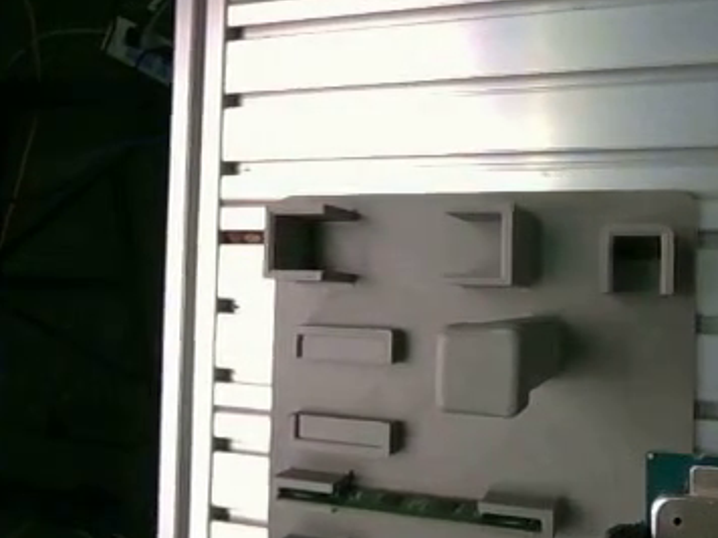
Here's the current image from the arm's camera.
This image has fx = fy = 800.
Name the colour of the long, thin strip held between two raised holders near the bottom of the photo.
The thin strip is green.
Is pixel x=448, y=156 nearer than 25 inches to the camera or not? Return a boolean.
true
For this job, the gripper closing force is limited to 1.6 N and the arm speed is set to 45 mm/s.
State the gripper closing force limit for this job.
1.6 N
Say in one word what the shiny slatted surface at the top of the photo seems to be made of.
Metal
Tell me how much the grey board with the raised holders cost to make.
I can't tell what it cost from a photo.
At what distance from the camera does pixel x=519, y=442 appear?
That's 13.9 inches.
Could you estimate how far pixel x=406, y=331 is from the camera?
It's about 14.7 inches away.
